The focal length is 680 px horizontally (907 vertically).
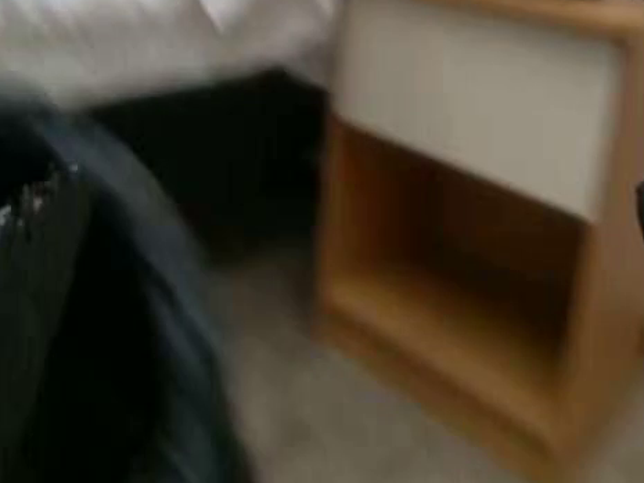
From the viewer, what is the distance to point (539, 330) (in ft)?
3.30

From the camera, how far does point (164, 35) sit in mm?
756

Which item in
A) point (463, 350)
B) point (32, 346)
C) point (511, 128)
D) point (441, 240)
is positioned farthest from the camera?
point (441, 240)

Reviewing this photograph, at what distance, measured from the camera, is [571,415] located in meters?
0.81

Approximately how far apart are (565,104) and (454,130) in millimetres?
142

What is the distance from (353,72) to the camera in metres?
0.92

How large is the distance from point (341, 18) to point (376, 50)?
66 mm

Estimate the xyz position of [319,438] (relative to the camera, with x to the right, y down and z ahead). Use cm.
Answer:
(-0.5, 19.4, 89.9)

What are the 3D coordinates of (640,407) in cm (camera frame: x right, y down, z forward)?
(46.5, 18.2, 99.7)

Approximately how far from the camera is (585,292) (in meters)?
0.77

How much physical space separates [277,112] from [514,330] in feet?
1.40

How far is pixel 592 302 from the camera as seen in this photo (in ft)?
2.56

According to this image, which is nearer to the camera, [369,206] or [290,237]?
[369,206]

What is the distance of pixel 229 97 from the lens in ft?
3.03

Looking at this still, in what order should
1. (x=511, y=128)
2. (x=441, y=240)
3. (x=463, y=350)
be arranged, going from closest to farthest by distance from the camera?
(x=511, y=128)
(x=463, y=350)
(x=441, y=240)

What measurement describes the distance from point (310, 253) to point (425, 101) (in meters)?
0.50

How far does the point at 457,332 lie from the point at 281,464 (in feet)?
0.99

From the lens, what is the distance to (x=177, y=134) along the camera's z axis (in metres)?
0.88

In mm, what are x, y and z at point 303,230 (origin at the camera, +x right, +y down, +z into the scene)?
(-39, -18, 1379)

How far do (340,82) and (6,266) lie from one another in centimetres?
86.3

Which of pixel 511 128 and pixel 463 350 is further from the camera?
pixel 463 350

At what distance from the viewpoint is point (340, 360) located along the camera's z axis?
1036 millimetres
